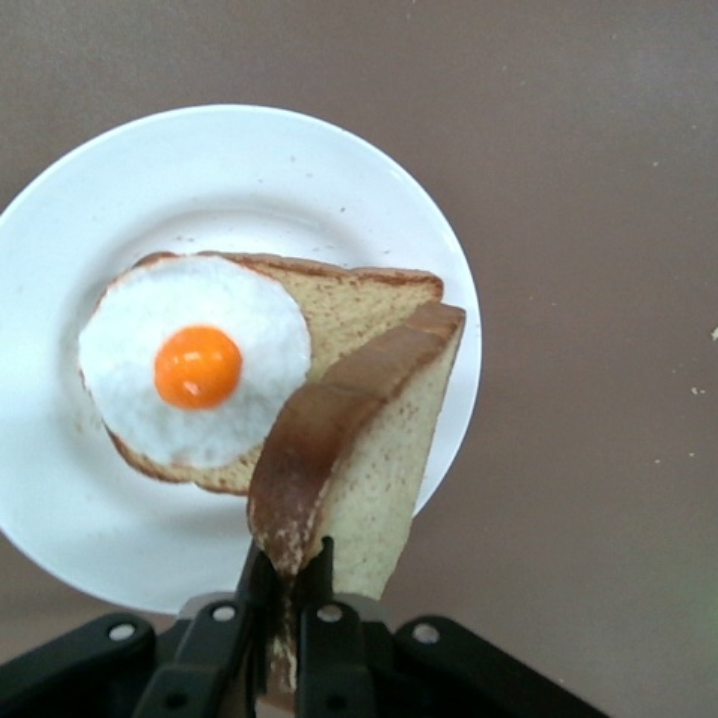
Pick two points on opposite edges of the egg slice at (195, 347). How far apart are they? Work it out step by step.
Physical span ≈ 9.0 cm
Opposite edges: (128, 446), (249, 270)
Span in the image = √((249 − 128)² + (446 − 270)²) = 214 px
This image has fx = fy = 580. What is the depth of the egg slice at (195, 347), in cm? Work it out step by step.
Distance = focal length × physical span ÷ span in the image = 580 × 9.0 ÷ 214 = 24.4 cm
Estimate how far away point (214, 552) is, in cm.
27.6
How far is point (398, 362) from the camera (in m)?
0.181
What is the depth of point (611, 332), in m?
0.332
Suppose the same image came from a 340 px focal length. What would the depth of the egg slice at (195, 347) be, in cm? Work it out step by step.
Distance = focal length × physical span ÷ span in the image = 340 × 9.0 ÷ 214 = 14.3 cm
